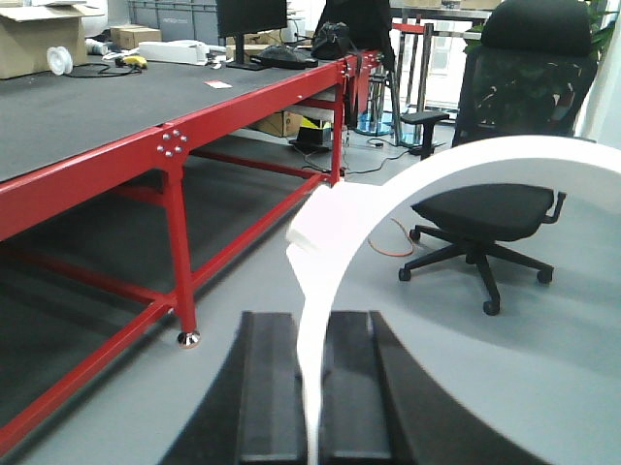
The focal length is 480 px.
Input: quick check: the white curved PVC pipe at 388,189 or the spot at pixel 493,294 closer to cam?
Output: the white curved PVC pipe at 388,189
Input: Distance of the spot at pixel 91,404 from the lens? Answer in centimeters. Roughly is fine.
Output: around 140 cm
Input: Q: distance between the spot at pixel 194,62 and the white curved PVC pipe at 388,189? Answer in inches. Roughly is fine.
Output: around 88 in
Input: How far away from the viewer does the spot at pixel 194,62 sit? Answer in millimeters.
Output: around 2184 mm
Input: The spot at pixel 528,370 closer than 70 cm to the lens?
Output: no
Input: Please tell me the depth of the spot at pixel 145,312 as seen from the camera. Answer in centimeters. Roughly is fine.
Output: around 156 cm
